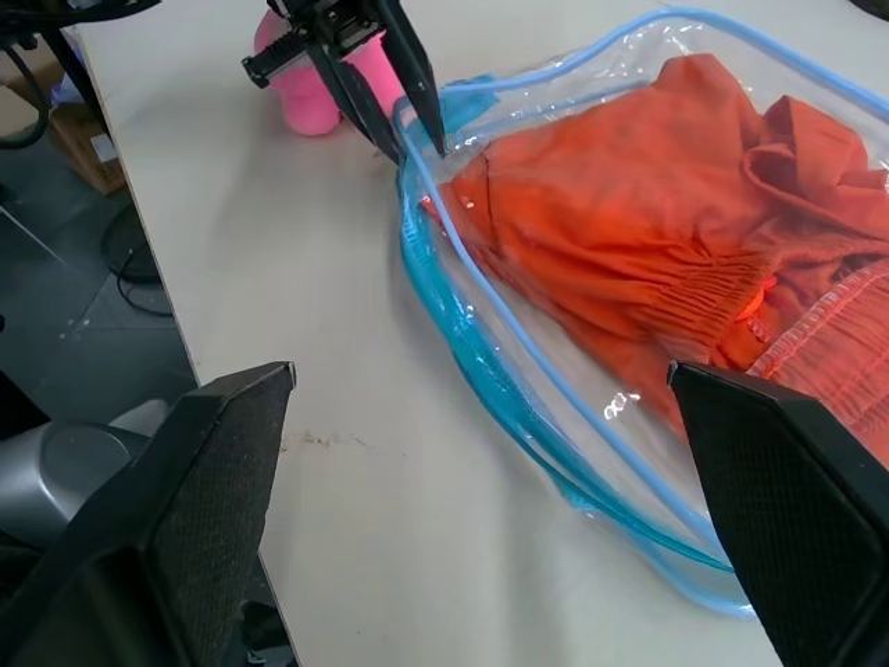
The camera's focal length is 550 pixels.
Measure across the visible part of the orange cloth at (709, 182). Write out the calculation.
True size: about 15.1 cm
Edges: (550, 314), (804, 104)
Size in pixels = sqrt((804 - 550)^2 + (314 - 104)^2) = 330 px
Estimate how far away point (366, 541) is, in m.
0.206
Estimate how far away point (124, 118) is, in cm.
39.5
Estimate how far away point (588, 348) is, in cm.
22.9
